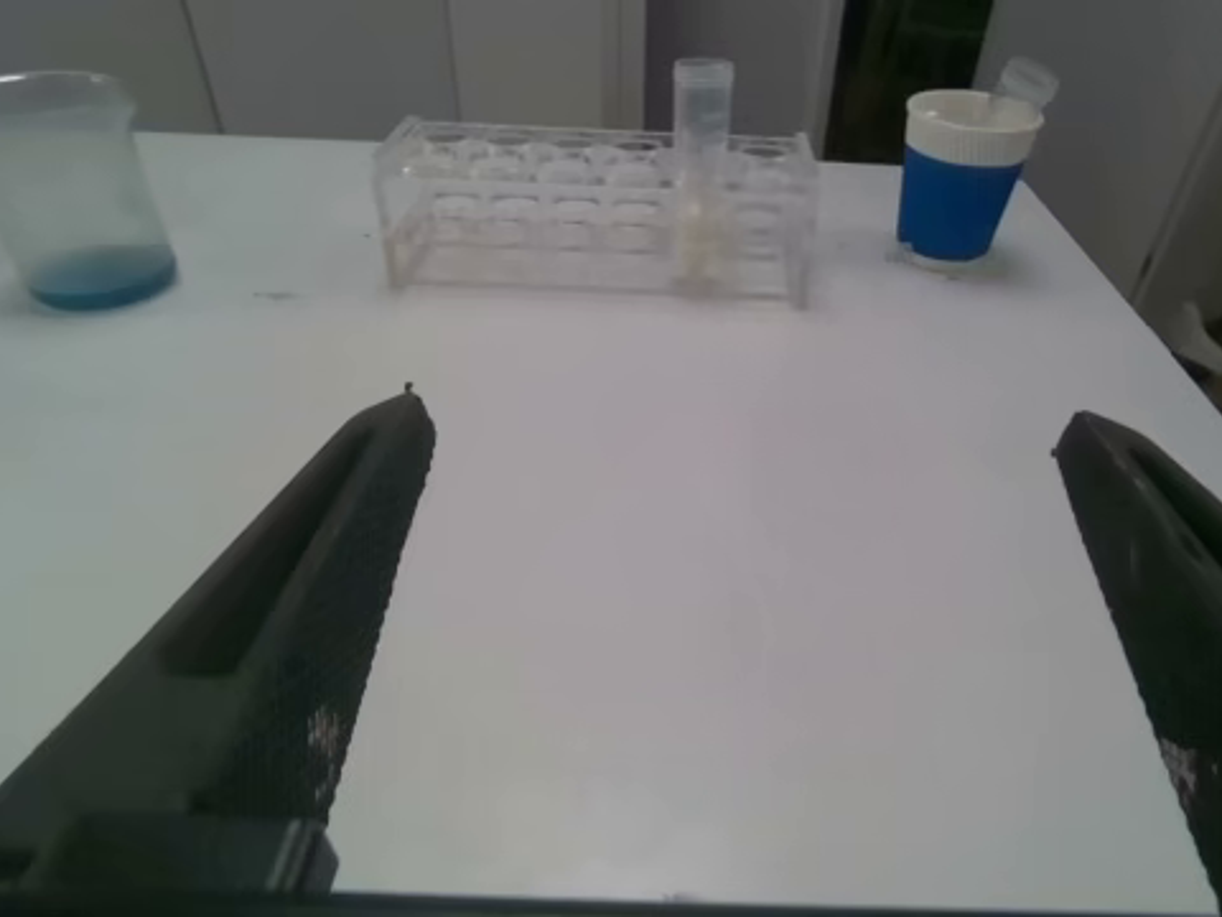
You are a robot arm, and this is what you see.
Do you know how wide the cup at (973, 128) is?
0.06 m.
